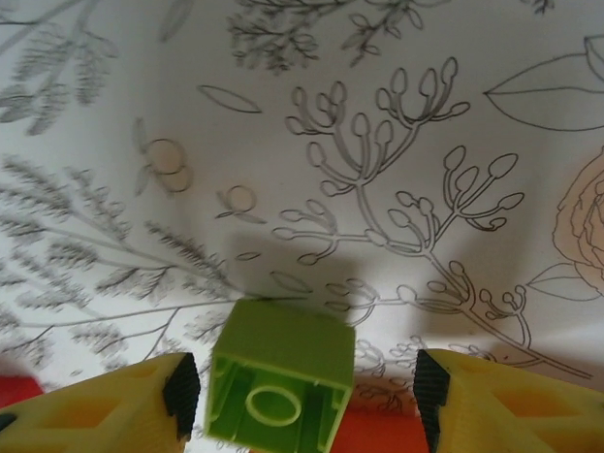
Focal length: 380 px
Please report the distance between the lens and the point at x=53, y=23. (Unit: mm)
80 mm.
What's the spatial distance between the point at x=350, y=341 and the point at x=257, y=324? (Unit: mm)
24 mm.
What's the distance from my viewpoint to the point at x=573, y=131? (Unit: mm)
73 mm.
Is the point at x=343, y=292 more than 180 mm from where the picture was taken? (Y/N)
N.
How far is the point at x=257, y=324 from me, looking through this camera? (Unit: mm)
95 mm.
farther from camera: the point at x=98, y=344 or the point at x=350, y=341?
The point at x=98, y=344.
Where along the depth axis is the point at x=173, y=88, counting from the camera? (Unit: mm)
82 mm.
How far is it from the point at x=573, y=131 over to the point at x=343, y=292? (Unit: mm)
61 mm.
